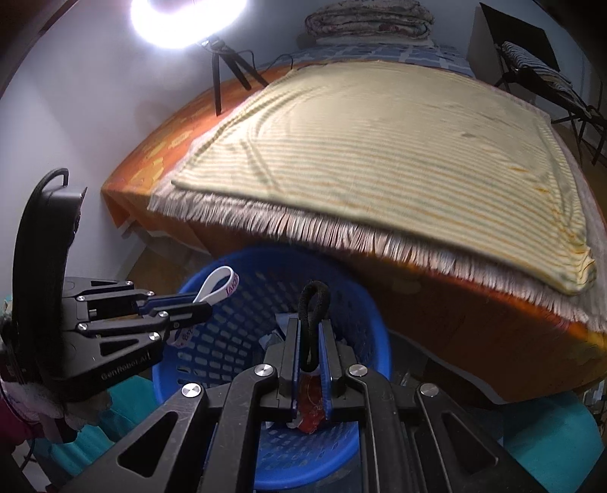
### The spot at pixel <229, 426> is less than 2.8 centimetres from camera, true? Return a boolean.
false

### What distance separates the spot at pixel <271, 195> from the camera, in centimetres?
about 20.5 centimetres

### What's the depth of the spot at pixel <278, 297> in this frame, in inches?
about 12.8 inches

